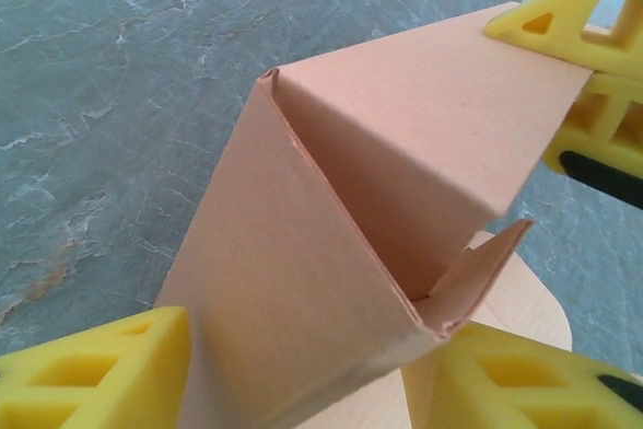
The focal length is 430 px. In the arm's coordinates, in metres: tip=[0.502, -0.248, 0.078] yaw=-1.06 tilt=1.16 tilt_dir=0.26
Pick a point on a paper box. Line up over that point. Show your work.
Paper box: pixel (326, 269)
Where the gripper would land: (201, 378)
Error right in the image: about -0.010 m, ignoring height (the point only appears right of the landing spot because of the viewpoint)
Error up in the image: about 0.000 m
Image right, in the arm's axes = (cos(yaw), sin(yaw)) = (cos(-1.06), sin(-1.06)) = (0.489, -0.872)
Image up, in the arm's axes = (-sin(yaw), cos(yaw)) = (0.872, 0.489)
Move = error right * image right + error up * image up = -0.010 * (0.489, -0.872) + 0.000 * (0.872, 0.489) = (-0.005, 0.009) m
Goal = tip + move = (0.502, -0.248) + (-0.005, 0.009) = (0.497, -0.239) m
Length of the move = sqrt((-0.005)^2 + 0.009^2) = 0.010 m
Lined up before the move (within 0.02 m)? 0.010 < 0.02, so yes
